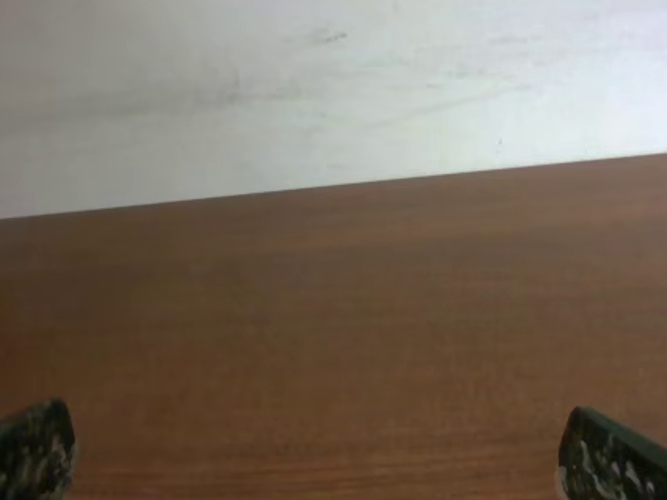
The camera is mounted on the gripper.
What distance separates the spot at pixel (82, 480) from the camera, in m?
0.296
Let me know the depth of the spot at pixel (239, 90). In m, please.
0.576
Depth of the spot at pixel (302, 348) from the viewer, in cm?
37.2
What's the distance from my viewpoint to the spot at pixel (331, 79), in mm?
565
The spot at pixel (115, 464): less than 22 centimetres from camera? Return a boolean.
False
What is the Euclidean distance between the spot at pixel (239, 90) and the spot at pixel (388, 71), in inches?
6.6
